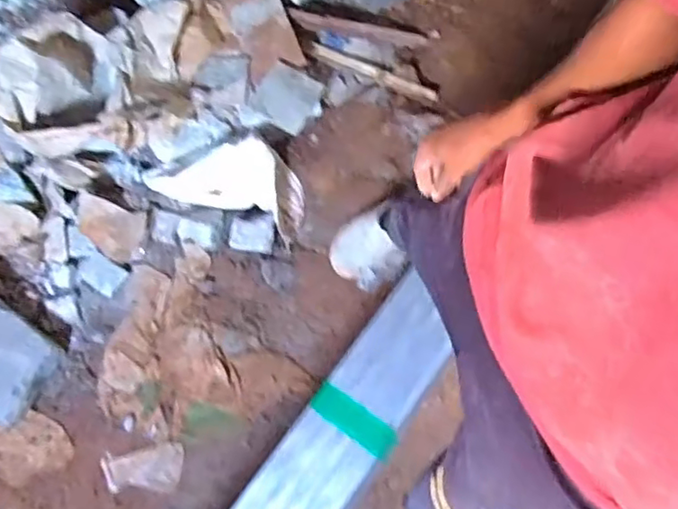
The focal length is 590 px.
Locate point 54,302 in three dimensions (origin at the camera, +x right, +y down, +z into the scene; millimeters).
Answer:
(-672, 113, 1365)

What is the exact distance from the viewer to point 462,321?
28.01 inches

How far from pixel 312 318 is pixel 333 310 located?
5.3 centimetres

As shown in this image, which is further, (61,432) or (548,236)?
(61,432)

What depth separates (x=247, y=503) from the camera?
108.8 cm

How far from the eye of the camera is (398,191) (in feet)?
4.92

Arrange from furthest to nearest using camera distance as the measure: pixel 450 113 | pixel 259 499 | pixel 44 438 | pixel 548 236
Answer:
pixel 450 113, pixel 44 438, pixel 259 499, pixel 548 236

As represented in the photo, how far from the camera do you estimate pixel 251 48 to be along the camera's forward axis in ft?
4.79

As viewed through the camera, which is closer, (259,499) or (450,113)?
(259,499)

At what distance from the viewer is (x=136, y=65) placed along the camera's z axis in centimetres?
133.7

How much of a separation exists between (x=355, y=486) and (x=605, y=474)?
76.9cm

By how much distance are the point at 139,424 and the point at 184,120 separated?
0.71 meters

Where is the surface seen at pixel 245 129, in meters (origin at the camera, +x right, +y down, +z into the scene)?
(-0.238, -0.316, 1.456)

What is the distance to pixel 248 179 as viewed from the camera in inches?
55.28

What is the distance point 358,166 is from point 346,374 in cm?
56.4

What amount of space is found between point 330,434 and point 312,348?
0.943 ft

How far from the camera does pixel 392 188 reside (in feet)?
4.92

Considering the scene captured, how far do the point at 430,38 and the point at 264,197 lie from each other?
629 millimetres

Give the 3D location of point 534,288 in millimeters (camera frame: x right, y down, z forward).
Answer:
(146, 24, 463)

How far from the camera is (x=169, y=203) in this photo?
143.4 centimetres

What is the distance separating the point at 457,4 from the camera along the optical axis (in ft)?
5.37

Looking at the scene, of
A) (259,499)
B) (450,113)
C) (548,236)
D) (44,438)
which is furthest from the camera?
(450,113)

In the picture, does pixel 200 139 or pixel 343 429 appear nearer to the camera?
pixel 343 429
